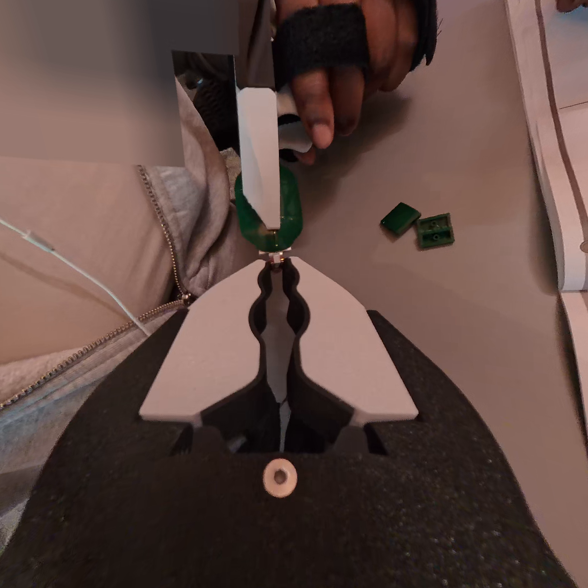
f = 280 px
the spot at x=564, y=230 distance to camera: 0.120 m
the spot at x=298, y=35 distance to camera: 0.111 m
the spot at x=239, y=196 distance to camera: 0.133 m
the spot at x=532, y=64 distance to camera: 0.152 m
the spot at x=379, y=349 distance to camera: 0.082 m
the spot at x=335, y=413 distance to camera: 0.067 m
